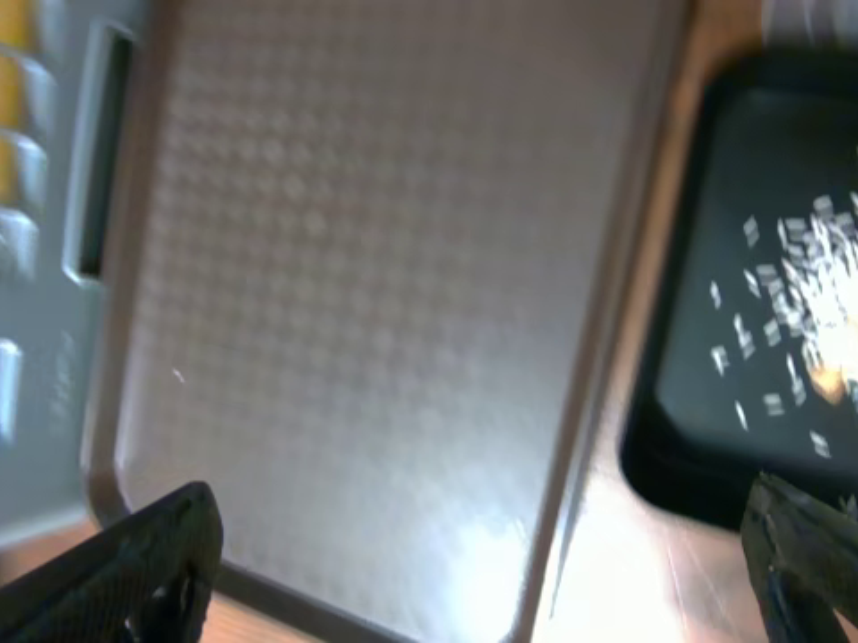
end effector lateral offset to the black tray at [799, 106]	Right: 137 mm.
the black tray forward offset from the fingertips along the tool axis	186 mm.
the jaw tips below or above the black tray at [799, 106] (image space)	Below.
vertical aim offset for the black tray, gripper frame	Up: 52 mm.
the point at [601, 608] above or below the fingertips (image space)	Below.
